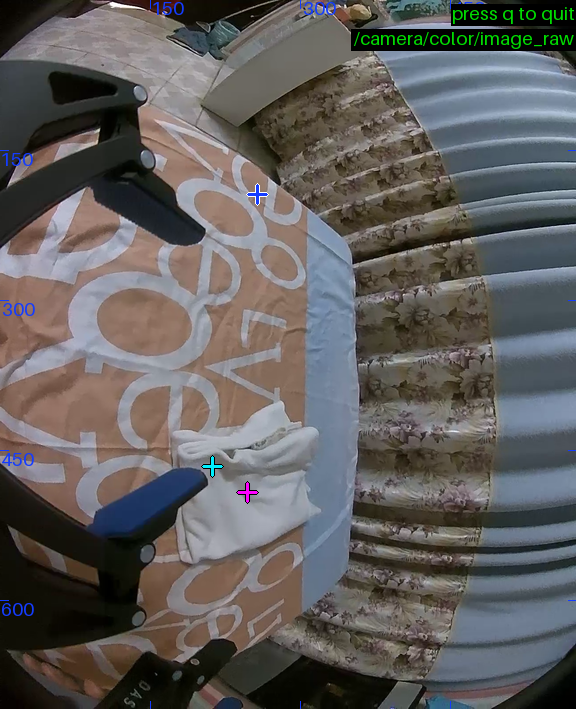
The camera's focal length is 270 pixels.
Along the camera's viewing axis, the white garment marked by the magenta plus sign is 33.6 centimeters out.
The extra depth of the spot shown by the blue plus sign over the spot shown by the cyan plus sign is 16.2 centimeters.
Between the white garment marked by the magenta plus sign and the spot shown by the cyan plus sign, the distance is 7.0 centimeters.
